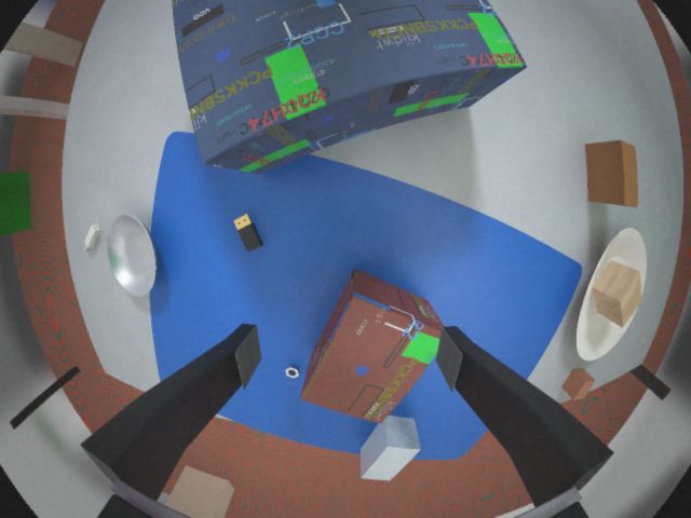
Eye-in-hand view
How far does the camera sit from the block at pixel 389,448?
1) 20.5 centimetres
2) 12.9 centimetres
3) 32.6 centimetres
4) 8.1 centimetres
1) 20.5 centimetres
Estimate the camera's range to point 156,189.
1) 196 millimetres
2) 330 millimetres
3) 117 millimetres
1) 196 millimetres
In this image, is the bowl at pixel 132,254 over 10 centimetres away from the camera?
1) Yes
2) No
1) Yes
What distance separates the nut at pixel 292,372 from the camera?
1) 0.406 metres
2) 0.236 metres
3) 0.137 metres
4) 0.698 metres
2) 0.236 metres
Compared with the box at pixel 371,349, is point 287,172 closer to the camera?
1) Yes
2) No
2) No
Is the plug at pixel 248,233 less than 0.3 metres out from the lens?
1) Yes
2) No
1) Yes
